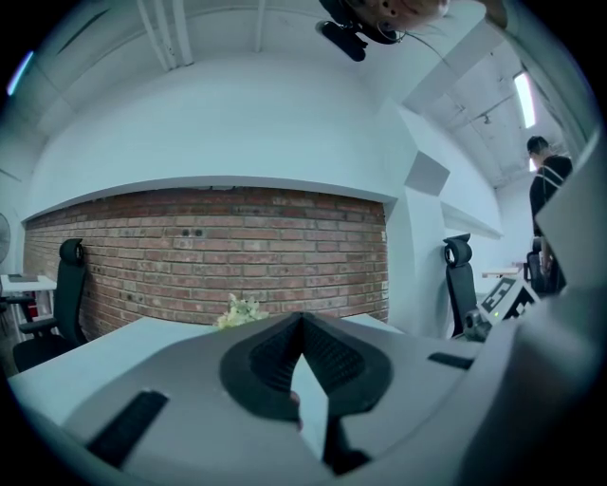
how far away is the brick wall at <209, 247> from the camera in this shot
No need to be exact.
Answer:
roughly 60 cm
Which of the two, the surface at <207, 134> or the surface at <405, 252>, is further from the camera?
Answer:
the surface at <405, 252>
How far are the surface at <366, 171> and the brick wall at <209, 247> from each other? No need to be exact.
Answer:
roughly 90 cm
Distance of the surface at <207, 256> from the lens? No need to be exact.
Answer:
roughly 60 cm
